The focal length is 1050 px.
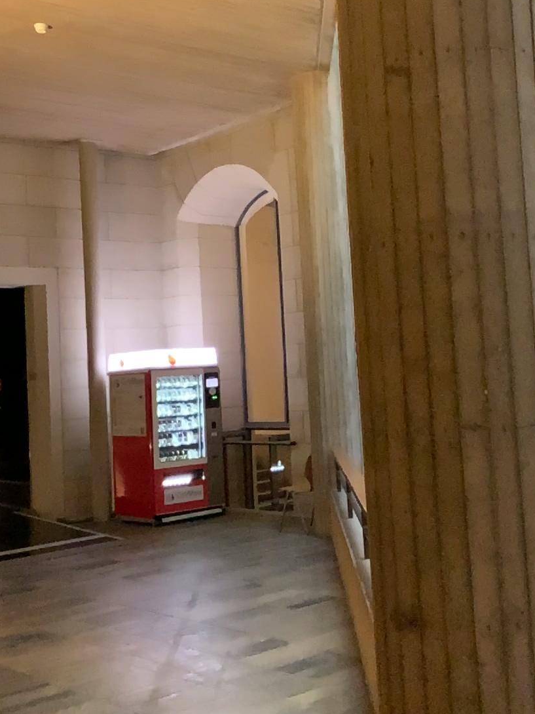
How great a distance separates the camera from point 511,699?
230 centimetres

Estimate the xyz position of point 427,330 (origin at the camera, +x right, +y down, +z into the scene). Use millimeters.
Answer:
(360, -59, 2337)

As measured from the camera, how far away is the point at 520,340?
2323mm

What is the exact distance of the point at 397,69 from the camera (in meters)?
2.38

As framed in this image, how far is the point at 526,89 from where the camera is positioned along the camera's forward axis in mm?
2346

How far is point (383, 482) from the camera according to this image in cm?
245

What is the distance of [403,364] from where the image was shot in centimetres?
240

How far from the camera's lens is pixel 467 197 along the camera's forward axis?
2.30 meters

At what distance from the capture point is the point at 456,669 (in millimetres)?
2328

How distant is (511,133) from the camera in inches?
91.8
